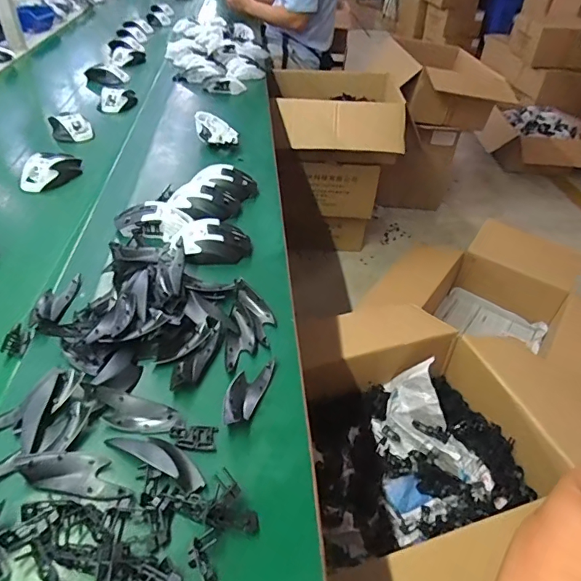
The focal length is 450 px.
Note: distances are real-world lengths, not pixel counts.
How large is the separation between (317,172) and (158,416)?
1249mm

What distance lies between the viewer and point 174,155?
89.0 cm

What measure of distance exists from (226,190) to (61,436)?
45.2cm

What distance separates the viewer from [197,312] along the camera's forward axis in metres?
0.540

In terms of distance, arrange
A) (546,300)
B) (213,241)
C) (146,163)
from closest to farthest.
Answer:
(213,241) < (146,163) < (546,300)

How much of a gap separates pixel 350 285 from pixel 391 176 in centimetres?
53.2

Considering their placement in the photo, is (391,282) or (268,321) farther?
(391,282)

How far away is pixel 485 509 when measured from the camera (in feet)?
2.729

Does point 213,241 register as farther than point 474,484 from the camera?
No

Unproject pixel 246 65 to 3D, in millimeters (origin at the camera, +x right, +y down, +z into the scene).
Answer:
(-120, -613, 1238)

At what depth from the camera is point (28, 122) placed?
1348 millimetres

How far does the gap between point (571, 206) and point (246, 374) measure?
2.186 metres

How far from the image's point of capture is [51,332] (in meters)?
0.479

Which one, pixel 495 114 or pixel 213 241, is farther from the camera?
pixel 495 114

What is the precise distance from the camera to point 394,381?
3.322 feet

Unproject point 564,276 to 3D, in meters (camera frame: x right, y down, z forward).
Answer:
(0.851, -0.045, 1.411)

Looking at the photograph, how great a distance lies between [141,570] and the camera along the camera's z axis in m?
0.340

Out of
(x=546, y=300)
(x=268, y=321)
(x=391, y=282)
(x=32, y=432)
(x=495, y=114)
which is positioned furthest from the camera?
(x=495, y=114)

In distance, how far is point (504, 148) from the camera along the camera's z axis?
232.5cm

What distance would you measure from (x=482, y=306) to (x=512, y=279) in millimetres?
139

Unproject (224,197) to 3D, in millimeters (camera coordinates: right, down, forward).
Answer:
(-106, -149, 729)

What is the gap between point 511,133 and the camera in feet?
7.786

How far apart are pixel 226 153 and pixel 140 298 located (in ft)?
1.495
